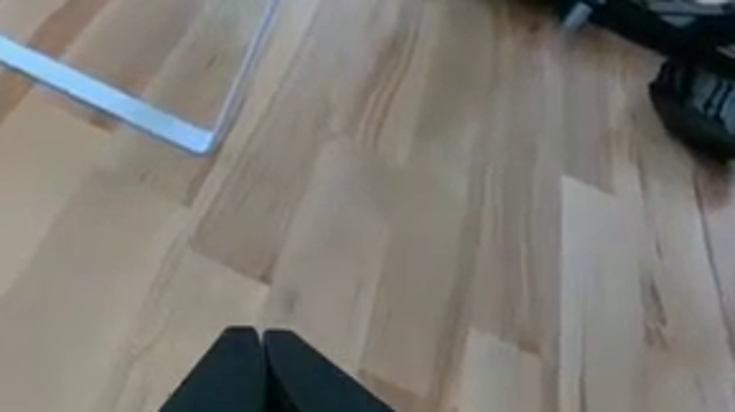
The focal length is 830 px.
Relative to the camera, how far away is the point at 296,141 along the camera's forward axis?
16.30 inches

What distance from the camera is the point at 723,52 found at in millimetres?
661

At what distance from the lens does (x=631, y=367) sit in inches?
15.94

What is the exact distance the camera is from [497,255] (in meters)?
0.419

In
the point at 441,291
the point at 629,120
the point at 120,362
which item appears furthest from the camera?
the point at 629,120

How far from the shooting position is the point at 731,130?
56.9 cm

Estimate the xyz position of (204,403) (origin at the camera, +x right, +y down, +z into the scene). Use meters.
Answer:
(-0.016, 0.019, 0.079)

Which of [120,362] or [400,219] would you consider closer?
[120,362]

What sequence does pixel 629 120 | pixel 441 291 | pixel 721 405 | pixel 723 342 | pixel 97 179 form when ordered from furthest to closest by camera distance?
1. pixel 629 120
2. pixel 723 342
3. pixel 721 405
4. pixel 441 291
5. pixel 97 179

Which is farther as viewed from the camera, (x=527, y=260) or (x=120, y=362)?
(x=527, y=260)

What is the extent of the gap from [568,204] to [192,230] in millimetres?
223

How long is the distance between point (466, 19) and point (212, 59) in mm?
213

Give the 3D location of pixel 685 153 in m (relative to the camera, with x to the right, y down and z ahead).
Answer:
(0.195, -0.032, 0.571)

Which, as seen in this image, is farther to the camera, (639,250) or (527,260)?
(639,250)

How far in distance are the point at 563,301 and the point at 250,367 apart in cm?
34.4

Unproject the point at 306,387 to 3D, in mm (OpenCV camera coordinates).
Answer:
(-7, 19, 86)

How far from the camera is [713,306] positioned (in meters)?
0.466

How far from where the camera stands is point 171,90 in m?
0.399

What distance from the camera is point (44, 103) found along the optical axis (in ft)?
1.166

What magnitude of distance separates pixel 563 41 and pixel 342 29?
0.184 metres

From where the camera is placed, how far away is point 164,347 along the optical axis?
11.70 inches

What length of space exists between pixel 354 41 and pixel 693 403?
0.259 meters

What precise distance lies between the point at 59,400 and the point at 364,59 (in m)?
0.292
